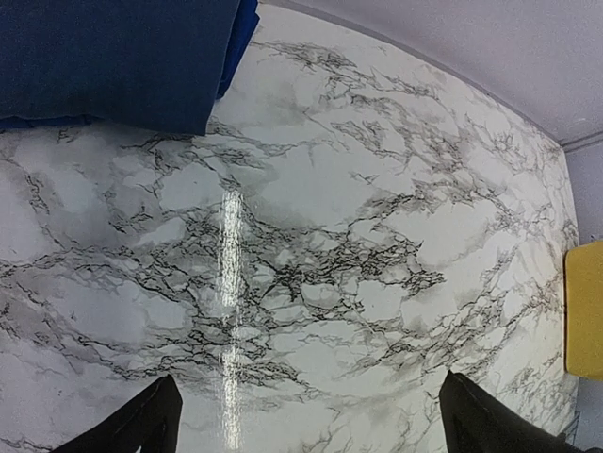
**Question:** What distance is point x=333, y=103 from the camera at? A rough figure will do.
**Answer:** 32 centimetres

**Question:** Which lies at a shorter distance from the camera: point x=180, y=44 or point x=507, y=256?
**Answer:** Point x=180, y=44

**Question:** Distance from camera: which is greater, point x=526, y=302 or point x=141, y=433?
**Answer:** Point x=526, y=302

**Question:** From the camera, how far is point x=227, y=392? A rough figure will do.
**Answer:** 23 centimetres

